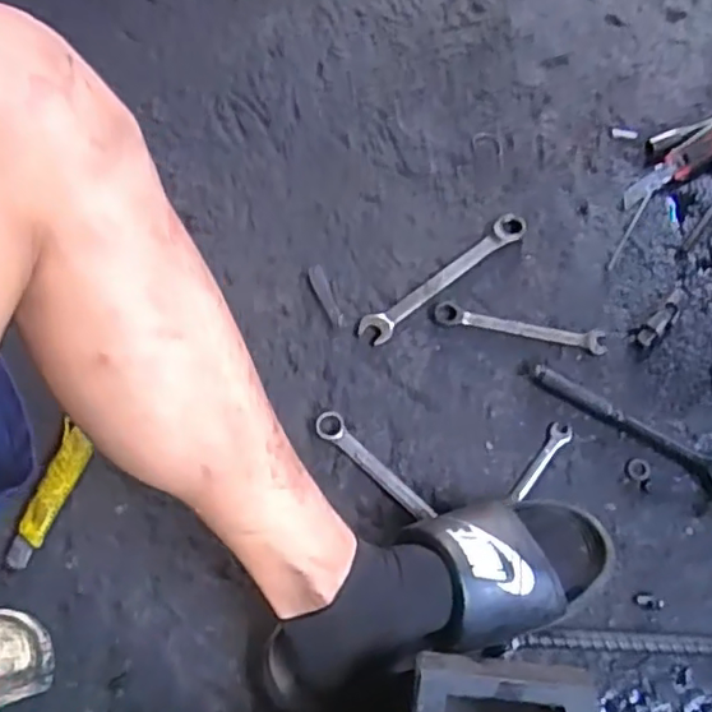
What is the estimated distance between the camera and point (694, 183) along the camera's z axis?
2.784 feet

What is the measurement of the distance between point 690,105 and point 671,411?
405mm

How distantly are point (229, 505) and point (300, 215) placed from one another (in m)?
0.583

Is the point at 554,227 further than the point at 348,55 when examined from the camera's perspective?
No

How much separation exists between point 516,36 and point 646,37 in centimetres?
16.1

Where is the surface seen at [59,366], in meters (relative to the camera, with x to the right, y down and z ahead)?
(-0.171, 0.007, 0.437)

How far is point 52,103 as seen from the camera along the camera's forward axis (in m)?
0.387

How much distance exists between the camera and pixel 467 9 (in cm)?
100.0

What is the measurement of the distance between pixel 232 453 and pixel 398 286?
0.371 meters

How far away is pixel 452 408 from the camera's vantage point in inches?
29.31

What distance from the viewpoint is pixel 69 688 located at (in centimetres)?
62.4

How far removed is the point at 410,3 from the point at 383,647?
0.804 metres

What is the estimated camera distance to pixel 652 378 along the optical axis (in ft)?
2.448

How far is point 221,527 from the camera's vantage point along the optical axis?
1.676ft

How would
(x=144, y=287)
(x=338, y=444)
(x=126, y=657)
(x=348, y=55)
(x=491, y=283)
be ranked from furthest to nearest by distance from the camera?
(x=348, y=55)
(x=491, y=283)
(x=338, y=444)
(x=126, y=657)
(x=144, y=287)

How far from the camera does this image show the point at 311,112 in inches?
40.78

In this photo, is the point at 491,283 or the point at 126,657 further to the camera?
the point at 491,283

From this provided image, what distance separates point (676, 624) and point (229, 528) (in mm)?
396

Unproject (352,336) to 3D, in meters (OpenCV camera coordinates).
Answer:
(-0.003, -0.019, 0.777)

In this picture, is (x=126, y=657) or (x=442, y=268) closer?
(x=126, y=657)

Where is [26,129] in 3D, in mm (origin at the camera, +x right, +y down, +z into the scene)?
(-158, -108, 372)

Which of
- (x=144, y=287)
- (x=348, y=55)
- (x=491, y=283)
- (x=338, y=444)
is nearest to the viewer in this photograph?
(x=144, y=287)

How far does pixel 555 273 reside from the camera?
81.2 centimetres
